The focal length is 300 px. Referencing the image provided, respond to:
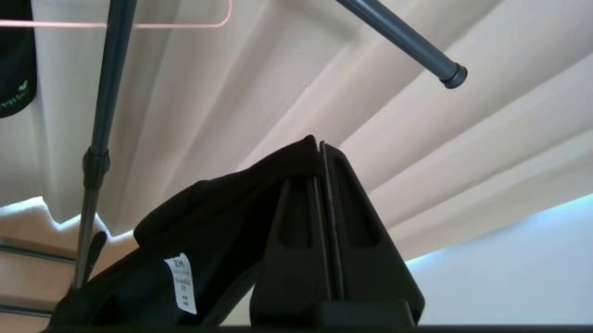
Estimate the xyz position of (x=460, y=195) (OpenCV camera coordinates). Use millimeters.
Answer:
(446, 75, 817)

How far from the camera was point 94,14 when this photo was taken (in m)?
0.512

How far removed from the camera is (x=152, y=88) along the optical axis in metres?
0.573

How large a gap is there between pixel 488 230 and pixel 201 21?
96.4 cm

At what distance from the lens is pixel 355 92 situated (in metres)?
0.581

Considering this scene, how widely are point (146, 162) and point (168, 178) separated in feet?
0.550

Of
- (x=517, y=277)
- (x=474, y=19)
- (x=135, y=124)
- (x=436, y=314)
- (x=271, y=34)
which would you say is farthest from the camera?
(x=436, y=314)

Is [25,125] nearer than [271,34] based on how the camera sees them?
No

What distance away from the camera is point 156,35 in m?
0.507

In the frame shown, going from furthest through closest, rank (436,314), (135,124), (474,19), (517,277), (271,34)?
(436,314) > (517,277) > (135,124) > (271,34) > (474,19)

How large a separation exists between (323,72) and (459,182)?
0.488 metres

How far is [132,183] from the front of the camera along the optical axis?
0.851 meters

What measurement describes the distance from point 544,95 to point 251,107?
0.559 meters

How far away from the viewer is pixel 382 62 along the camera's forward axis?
52.8cm

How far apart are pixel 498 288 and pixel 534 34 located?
703 millimetres

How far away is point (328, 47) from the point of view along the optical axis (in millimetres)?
500

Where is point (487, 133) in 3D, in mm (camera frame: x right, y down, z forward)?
(404, -73, 635)

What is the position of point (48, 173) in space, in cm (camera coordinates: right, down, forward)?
(-69.6, 1.5, 83.6)

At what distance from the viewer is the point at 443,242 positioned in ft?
3.332

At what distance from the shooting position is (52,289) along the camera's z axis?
95.6cm

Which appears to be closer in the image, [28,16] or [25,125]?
[28,16]

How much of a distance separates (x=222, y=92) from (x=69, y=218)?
2.789 feet

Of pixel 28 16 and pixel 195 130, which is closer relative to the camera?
pixel 28 16
